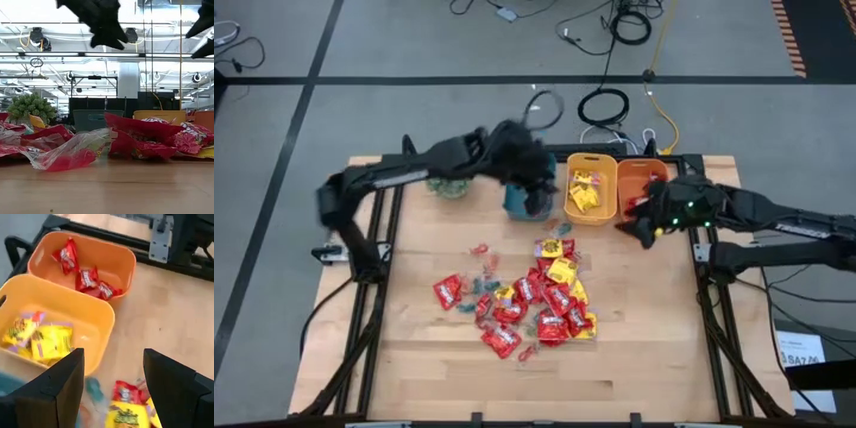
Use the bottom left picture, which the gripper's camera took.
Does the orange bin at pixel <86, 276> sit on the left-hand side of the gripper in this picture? yes
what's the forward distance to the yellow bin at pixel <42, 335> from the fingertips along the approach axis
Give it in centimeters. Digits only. 22.9
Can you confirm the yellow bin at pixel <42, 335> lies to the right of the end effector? no
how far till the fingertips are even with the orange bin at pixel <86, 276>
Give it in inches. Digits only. 14.2
